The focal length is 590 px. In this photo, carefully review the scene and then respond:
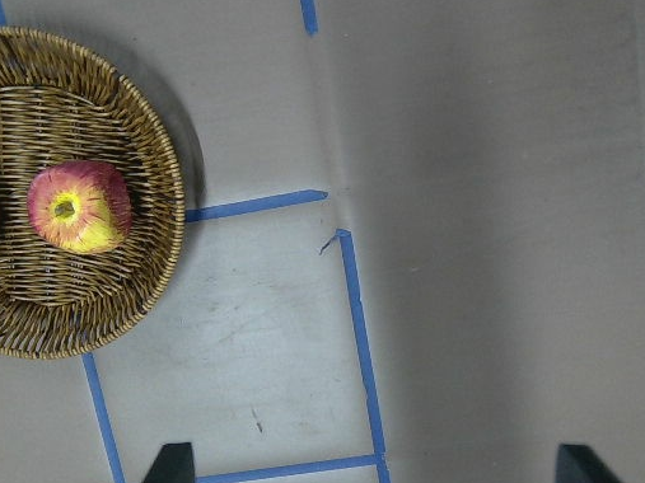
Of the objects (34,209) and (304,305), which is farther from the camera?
(304,305)

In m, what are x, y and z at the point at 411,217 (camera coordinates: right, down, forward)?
(0.071, -0.019, 0.475)

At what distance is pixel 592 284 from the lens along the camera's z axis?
0.478 metres

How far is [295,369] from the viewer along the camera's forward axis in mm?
502

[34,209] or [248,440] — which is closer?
[34,209]

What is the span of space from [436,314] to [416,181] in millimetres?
112

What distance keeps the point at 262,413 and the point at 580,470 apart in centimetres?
40.5

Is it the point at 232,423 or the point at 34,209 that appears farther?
the point at 232,423

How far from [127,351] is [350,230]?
21.8 centimetres

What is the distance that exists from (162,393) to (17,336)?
0.130 metres

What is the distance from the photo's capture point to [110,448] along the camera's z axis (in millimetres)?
516

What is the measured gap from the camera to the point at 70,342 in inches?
19.05

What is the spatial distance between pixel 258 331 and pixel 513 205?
9.15 inches

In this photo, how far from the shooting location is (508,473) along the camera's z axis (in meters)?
0.506

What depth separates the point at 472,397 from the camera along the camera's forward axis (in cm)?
49.7

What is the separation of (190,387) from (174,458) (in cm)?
38.6

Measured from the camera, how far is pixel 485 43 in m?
0.454

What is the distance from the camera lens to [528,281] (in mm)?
480

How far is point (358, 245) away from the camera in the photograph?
481mm

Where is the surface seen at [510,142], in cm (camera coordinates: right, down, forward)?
(14.7, -7.7, 46.4)

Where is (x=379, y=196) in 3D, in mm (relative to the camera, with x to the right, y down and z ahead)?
(46, -36, 474)
